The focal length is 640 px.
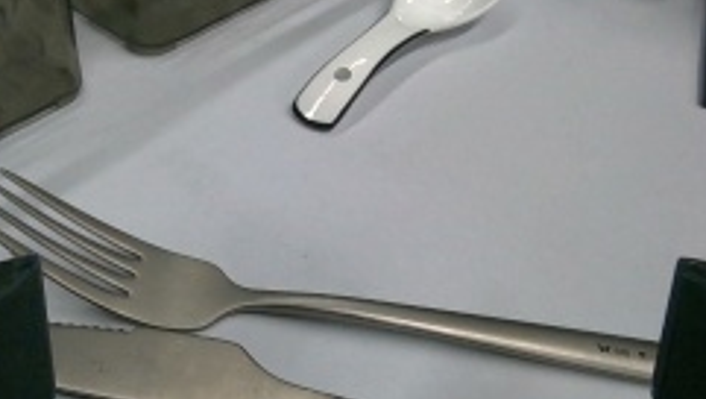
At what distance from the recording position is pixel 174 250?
0.170m

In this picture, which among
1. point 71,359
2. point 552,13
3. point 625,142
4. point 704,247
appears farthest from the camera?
point 552,13

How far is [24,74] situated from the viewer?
0.603ft

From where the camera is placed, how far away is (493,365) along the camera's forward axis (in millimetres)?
162

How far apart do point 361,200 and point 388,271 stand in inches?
1.08

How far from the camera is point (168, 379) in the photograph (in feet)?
0.462

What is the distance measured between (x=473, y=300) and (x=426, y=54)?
12.0 cm

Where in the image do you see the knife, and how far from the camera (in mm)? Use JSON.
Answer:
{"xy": [262, 394], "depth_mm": 143}

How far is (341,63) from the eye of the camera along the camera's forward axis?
22.5 centimetres

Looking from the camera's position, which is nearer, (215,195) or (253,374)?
(253,374)

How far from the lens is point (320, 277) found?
17.3 cm

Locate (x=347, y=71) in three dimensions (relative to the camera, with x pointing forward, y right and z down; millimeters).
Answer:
(224, -3, -44)

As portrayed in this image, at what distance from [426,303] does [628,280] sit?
0.210 feet

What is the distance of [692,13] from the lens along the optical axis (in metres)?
0.326

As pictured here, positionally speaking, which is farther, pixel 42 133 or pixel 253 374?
pixel 42 133

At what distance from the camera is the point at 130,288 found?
0.508 ft

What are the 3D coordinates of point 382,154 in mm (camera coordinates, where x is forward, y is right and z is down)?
(214, 9, -15)

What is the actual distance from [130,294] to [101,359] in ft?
0.061
